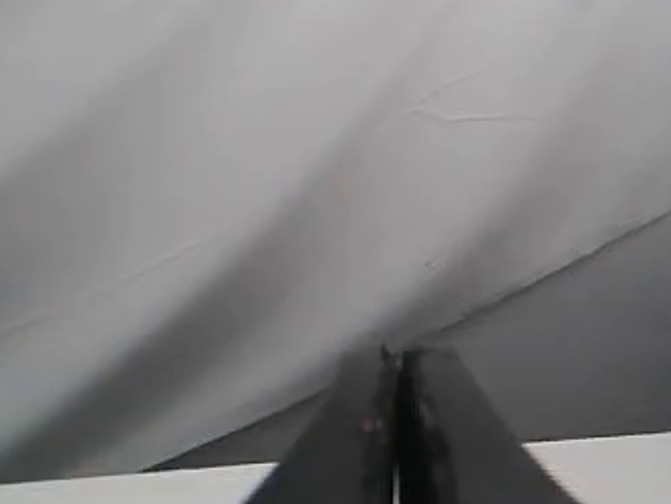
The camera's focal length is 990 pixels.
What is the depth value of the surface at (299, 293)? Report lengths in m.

0.987 m

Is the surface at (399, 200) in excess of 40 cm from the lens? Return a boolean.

true

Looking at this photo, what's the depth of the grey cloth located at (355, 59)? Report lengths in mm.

924 mm

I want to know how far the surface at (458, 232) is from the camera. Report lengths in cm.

100.2 cm

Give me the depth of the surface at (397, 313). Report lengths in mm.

1017 mm

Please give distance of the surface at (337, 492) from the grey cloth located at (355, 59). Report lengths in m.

0.864 m

